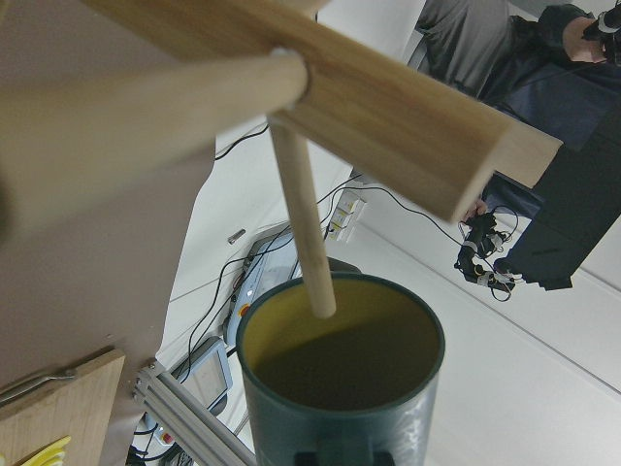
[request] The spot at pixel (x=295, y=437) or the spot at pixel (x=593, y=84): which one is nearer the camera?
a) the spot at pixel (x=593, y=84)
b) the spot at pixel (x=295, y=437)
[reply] b) the spot at pixel (x=295, y=437)
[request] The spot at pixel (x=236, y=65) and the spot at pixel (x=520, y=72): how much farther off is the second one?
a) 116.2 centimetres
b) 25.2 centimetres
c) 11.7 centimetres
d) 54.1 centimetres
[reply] a) 116.2 centimetres
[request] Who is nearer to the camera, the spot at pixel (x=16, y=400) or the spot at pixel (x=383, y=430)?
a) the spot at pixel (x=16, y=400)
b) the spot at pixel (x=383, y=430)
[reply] b) the spot at pixel (x=383, y=430)
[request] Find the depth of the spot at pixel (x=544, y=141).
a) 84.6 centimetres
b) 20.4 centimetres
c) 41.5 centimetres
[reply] a) 84.6 centimetres
